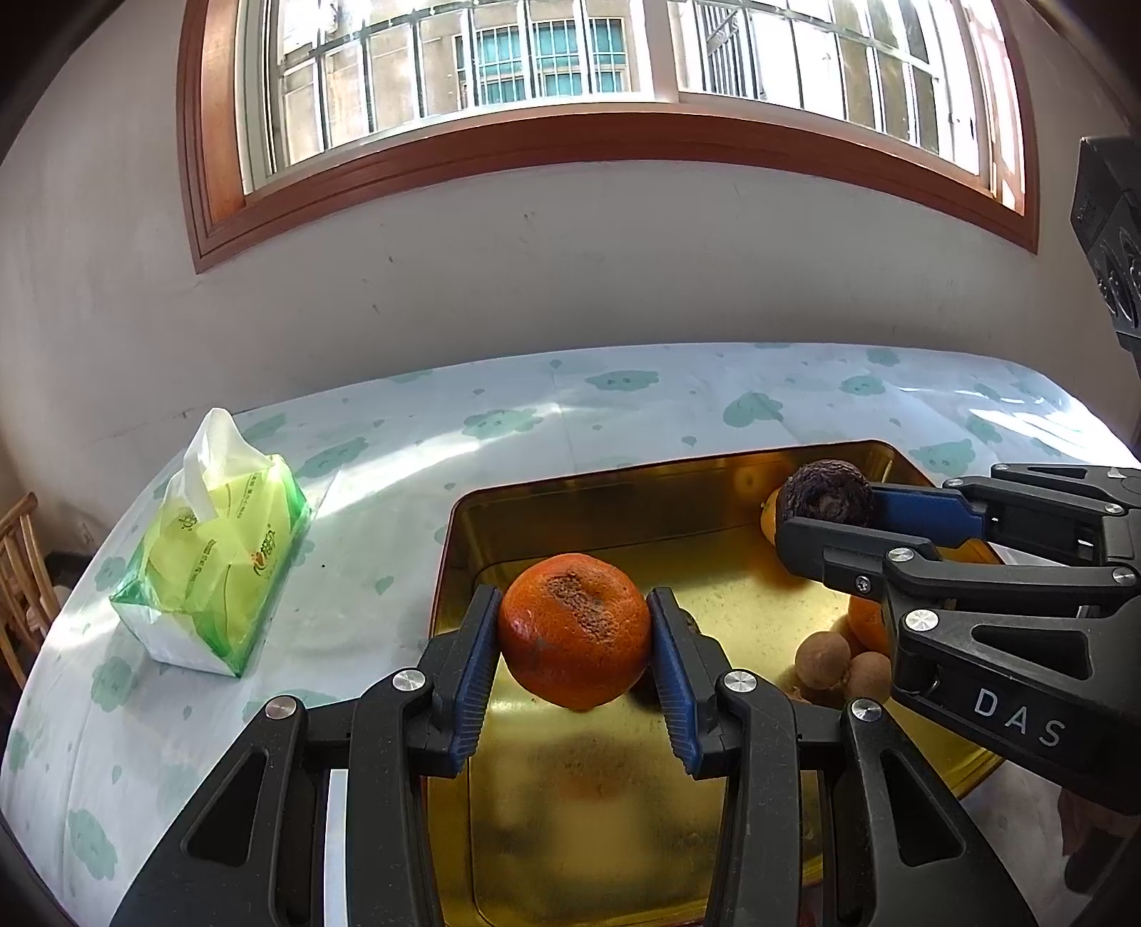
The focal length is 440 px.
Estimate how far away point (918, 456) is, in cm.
26.9
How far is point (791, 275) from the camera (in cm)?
50.3
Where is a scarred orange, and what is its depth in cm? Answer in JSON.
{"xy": [572, 616], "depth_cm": 10.0}
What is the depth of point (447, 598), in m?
0.156
